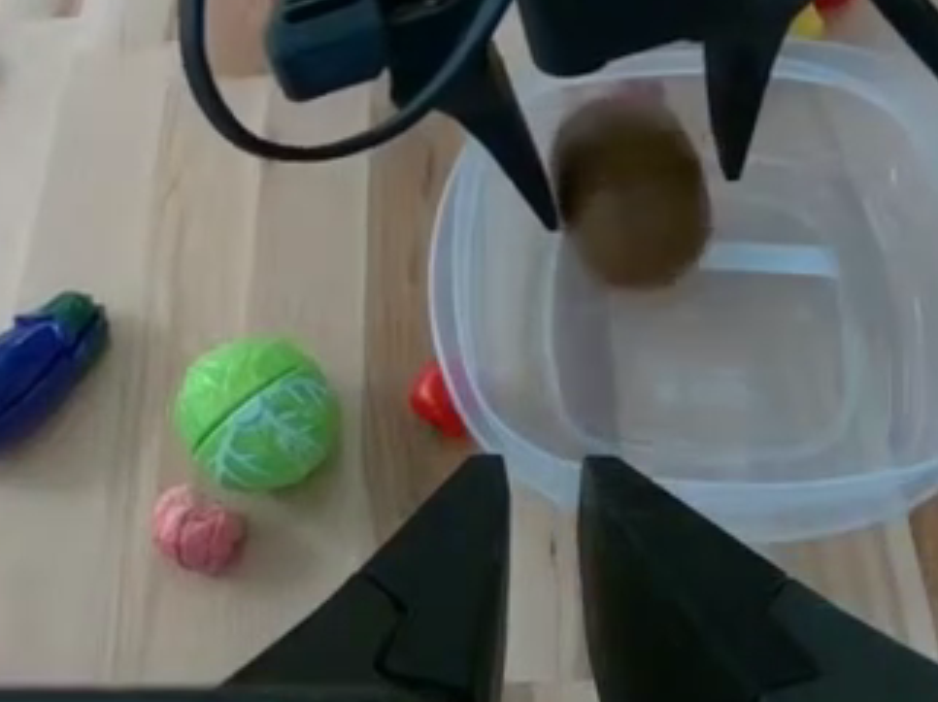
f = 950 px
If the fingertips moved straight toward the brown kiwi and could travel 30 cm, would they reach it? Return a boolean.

true

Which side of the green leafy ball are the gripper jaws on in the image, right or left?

right

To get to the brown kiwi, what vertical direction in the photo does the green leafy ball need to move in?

up

